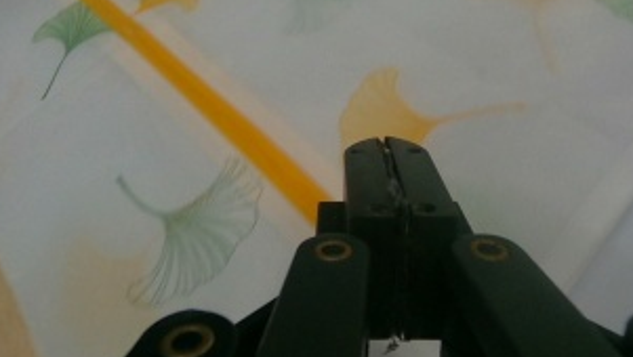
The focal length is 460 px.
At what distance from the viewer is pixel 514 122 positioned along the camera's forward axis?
14.9 cm

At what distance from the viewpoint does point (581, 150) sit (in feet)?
0.458

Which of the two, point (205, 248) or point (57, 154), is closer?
point (205, 248)

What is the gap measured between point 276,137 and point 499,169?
78mm

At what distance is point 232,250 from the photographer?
0.505 feet

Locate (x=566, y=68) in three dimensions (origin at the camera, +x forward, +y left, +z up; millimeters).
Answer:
(154, -89, 39)

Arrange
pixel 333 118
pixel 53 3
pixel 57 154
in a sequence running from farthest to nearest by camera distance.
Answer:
pixel 53 3 → pixel 57 154 → pixel 333 118

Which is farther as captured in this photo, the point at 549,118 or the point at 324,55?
the point at 324,55

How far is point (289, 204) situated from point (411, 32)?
84 millimetres

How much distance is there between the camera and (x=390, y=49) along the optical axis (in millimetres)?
175

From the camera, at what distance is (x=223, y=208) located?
0.529ft

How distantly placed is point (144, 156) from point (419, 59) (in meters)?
0.112

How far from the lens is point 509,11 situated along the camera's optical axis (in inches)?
6.71

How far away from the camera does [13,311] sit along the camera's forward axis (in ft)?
0.596

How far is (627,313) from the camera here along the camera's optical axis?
0.389 feet

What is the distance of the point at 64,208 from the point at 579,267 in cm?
17.8

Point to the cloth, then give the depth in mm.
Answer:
[486, 34], 168 mm

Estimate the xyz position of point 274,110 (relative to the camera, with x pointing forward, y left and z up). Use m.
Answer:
(0.174, 0.016, 0.026)
